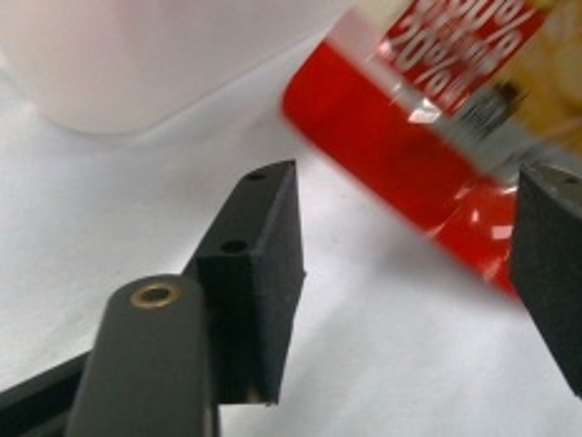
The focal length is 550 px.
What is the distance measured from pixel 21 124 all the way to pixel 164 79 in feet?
0.16

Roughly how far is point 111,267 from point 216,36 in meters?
0.07

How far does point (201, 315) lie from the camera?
0.07 m

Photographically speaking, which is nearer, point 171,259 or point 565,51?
point 565,51

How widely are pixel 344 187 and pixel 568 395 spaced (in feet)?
0.27

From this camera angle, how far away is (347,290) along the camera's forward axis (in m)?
0.14

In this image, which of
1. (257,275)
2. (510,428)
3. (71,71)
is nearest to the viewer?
(257,275)

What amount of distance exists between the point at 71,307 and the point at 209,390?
0.297 ft

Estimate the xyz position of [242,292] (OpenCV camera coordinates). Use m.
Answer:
(-0.007, 0.011, 0.081)

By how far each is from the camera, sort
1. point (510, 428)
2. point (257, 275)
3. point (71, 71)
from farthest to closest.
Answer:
point (71, 71) > point (510, 428) > point (257, 275)

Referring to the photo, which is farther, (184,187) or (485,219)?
(184,187)

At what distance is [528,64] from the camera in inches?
5.11

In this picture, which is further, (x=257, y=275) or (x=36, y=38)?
(x=36, y=38)

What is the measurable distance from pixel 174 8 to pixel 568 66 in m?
0.10

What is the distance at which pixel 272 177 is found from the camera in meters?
0.10

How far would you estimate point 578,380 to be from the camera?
81mm

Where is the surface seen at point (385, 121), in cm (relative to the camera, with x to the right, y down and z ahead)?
(2.5, -2.5, 14.1)

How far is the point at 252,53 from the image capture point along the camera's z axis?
17.8 cm

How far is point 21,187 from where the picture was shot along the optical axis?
0.16 meters

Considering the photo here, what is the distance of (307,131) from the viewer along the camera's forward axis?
0.484ft

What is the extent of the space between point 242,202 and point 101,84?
0.08 m

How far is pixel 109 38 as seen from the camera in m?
0.14

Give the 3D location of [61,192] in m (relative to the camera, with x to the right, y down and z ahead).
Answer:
(-0.063, -0.007, 0.162)
